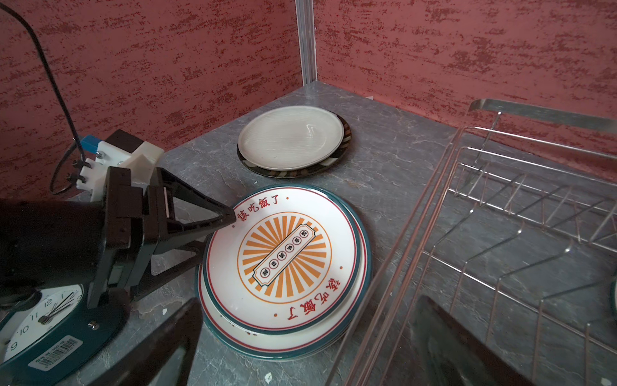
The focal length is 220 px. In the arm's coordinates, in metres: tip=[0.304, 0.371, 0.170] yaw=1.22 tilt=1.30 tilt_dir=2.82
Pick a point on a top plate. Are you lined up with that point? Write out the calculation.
Top plate: at (292, 137)
Spot straight below the gripper: (323, 380)
Offset right in the picture ≈ -0.035 m
Offset up in the picture ≈ 0.355 m
Picture right, in the arm's axes = (cos(yaw), sin(yaw)) = (cos(1.22), sin(1.22)) = (0.344, 0.939)
Picture up, in the arm's axes = (-sin(yaw), cos(yaw)) = (-0.939, 0.344)
Move = offset right × picture right + offset up × picture up = -0.035 × (0.344, 0.939) + 0.355 × (-0.939, 0.344) = (-0.345, 0.089) m
Goal = tip + move = (0.304, 0.371) + (-0.345, 0.089) = (-0.041, 0.460) m
Distance to move = √((-0.345)² + 0.089²) = 0.356 m
Lined up (within 0.02 m)? 0.356 ≥ 0.02, so no
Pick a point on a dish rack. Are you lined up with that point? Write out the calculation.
Dish rack: at (508, 232)
Spot straight below the gripper: (323, 380)
Offset right in the picture ≈ 0.246 m
Offset up in the picture ≈ 0.129 m
Picture right, in the arm's axes = (cos(yaw), sin(yaw)) = (cos(1.22), sin(1.22)) = (0.344, 0.939)
Picture up, in the arm's axes = (-sin(yaw), cos(yaw)) = (-0.939, 0.344)
Move = offset right × picture right + offset up × picture up = 0.246 × (0.344, 0.939) + 0.129 × (-0.939, 0.344) = (-0.037, 0.275) m
Goal = tip + move = (0.304, 0.371) + (-0.037, 0.275) = (0.267, 0.646) m
Distance to move = √((-0.037)² + 0.275²) = 0.277 m
Lined up (within 0.02 m)? 0.277 ≥ 0.02, so no
